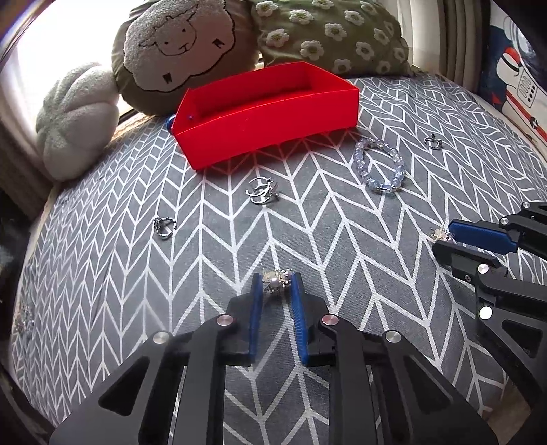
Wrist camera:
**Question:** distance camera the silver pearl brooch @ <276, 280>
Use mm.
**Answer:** 126 mm.

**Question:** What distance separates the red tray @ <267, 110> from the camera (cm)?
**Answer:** 18.2 cm.

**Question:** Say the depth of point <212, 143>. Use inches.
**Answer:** 7.8 in.

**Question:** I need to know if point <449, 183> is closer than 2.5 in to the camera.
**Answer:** Nope.

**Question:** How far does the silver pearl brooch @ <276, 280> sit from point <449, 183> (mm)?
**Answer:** 192 mm.

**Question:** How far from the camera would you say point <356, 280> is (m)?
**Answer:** 0.125 m.

